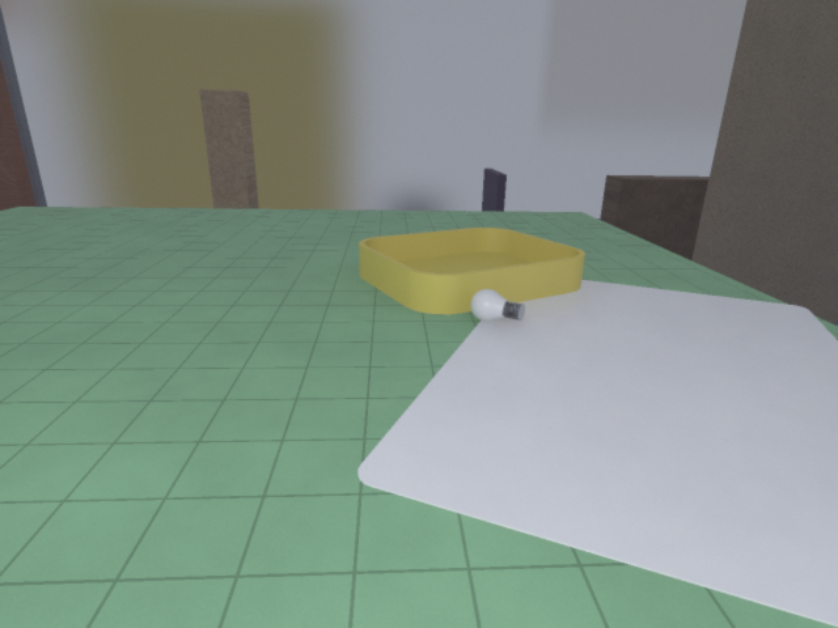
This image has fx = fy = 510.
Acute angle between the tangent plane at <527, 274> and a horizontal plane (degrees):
90
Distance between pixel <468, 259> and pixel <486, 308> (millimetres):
165
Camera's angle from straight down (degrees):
70
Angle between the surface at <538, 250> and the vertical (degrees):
0
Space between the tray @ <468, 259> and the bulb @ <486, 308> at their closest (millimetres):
9
